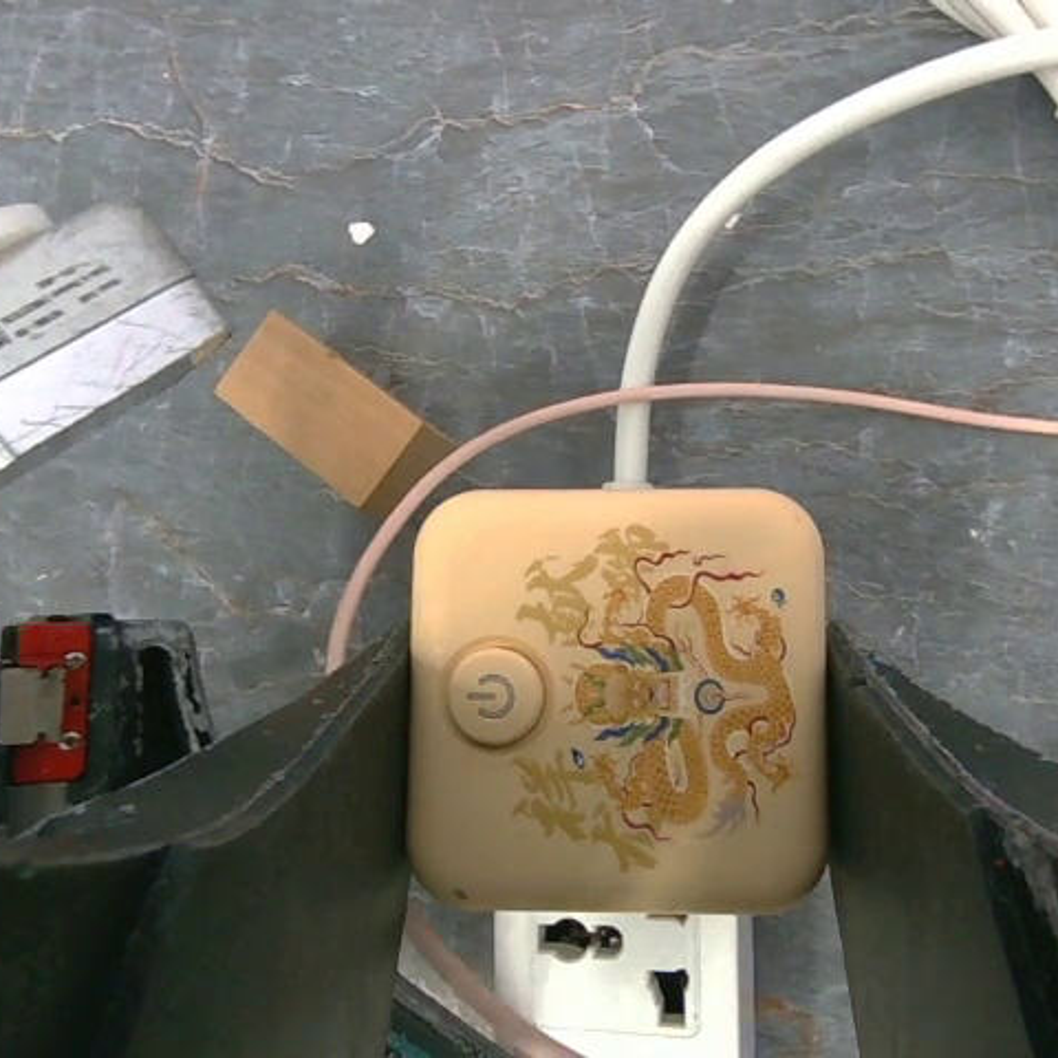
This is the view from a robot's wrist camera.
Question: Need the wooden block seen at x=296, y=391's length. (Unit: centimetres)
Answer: 5.2 centimetres.

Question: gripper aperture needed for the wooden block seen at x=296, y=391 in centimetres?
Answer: 2.5 centimetres.

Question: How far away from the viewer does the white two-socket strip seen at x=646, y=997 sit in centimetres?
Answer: 18.8 centimetres.

